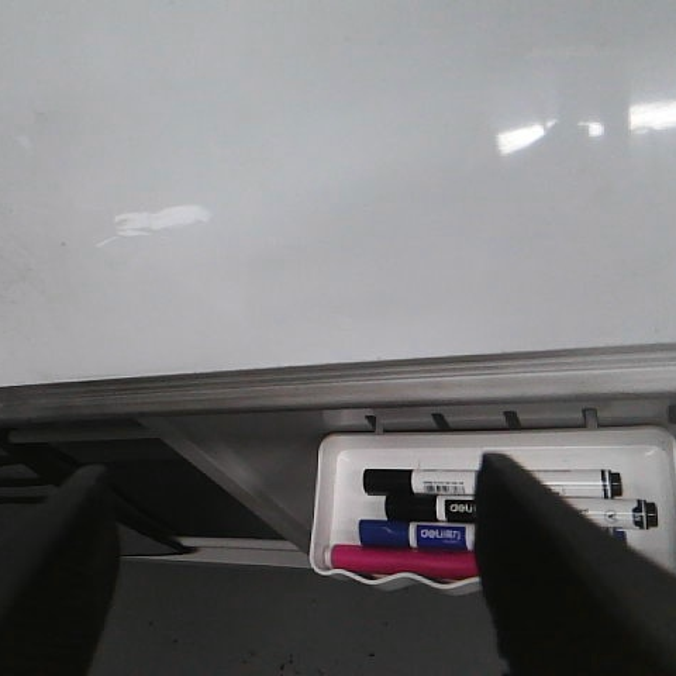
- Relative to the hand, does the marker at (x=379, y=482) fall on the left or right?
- Right.
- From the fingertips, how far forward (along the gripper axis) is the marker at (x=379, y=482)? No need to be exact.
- Approximately 26 cm.
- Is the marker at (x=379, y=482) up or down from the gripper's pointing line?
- Down.
